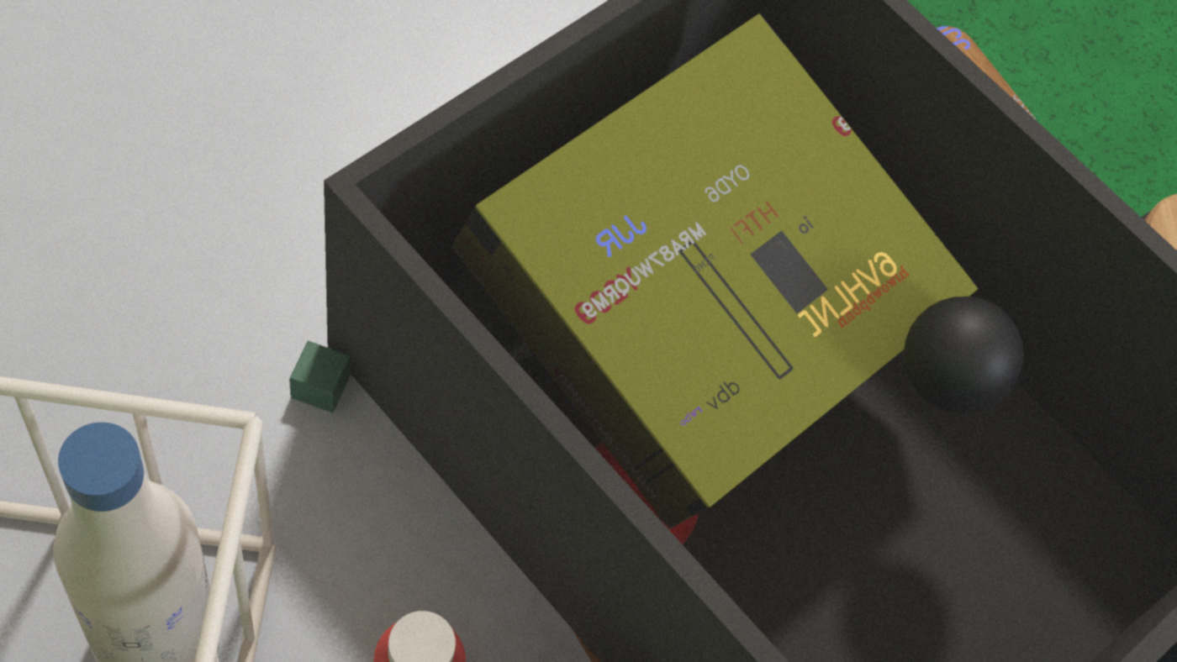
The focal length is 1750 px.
Q: Estimate the distance between the camera and the box seen at (709, 268). Answer in a sentence.
A: The box seen at (709, 268) has a depth from the camera of 0.837m.
Q: what is the distance from camera to the spot at pixel (1158, 189) minus the distance to the cube seen at (319, 376)
Answer in a sentence.
A: The distance from the camera to the spot at pixel (1158, 189) exceeds that to the cube seen at (319, 376) by 0.901m.
Q: Along the viewing direction, how far away is the bottle seen at (128, 553)? Tell me briefly.
A: The bottle seen at (128, 553) sits 0.707m from the camera.
Q: Tell me the distance from the viewpoint to the spot at pixel (829, 597). Answer in a sentence.
A: The photo places the spot at pixel (829, 597) at a depth of 0.916m.
Q: What's the 3D distance the bottle seen at (128, 553) to the box seen at (709, 268)? Answer in a sentence.
A: The direct distance between the bottle seen at (128, 553) and the box seen at (709, 268) works out to 0.301m.
Q: Compute the depth difference, the spot at pixel (934, 552) minus the ball seen at (963, 354). Answer in a sentence.
A: The camera's distance to the spot at pixel (934, 552) is greater than its distance to the ball seen at (963, 354) by 0.126m.
